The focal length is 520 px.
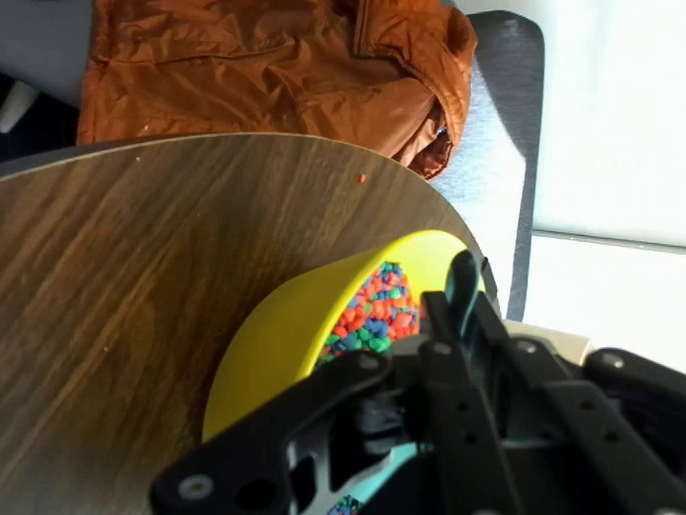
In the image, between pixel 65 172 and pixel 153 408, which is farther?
pixel 153 408

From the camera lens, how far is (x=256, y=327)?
0.22 m

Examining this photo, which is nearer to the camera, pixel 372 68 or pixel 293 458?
pixel 293 458

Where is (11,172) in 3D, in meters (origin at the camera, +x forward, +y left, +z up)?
(0.151, 0.093, 0.024)

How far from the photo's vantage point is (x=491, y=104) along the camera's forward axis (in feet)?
4.96

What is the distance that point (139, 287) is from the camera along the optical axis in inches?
7.40

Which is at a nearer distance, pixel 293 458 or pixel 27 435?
pixel 293 458

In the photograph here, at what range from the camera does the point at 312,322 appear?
18.6cm

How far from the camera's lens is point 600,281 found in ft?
5.67

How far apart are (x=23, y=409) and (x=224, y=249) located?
0.288 ft

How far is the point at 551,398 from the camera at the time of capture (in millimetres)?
99

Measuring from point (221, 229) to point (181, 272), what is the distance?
0.080ft

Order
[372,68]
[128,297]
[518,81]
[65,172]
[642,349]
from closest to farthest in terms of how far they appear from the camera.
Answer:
1. [65,172]
2. [128,297]
3. [372,68]
4. [518,81]
5. [642,349]

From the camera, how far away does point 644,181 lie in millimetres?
1569

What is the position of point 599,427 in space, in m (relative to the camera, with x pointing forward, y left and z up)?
(0.090, -0.045, -0.030)

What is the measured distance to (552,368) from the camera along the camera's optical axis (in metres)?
0.12

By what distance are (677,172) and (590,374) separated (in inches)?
66.43

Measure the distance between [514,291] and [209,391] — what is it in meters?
1.72

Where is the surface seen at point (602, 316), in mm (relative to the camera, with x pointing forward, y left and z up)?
(1745, -881, -200)

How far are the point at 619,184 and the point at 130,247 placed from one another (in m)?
1.74

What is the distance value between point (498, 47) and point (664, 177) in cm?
63.4

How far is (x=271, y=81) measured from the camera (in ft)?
2.31

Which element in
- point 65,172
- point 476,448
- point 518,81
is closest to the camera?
point 476,448
